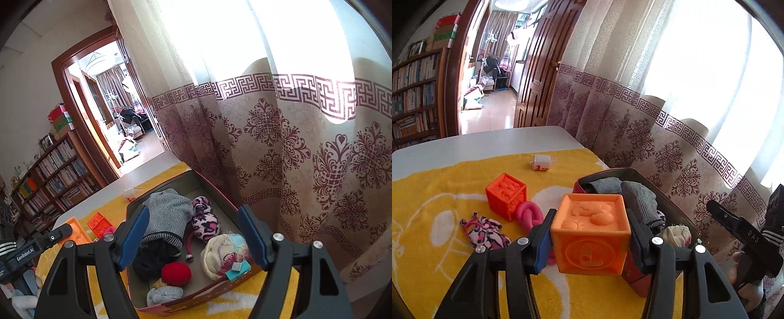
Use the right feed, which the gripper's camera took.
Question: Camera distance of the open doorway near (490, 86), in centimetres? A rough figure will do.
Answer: 282cm.

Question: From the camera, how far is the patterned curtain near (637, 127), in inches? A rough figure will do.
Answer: 24in.

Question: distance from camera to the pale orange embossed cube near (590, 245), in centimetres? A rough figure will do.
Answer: 9cm.

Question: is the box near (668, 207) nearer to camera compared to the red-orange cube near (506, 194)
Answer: No.

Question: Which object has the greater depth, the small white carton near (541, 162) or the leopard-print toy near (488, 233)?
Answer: The small white carton.

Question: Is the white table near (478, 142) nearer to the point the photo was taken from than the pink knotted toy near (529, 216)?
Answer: No.

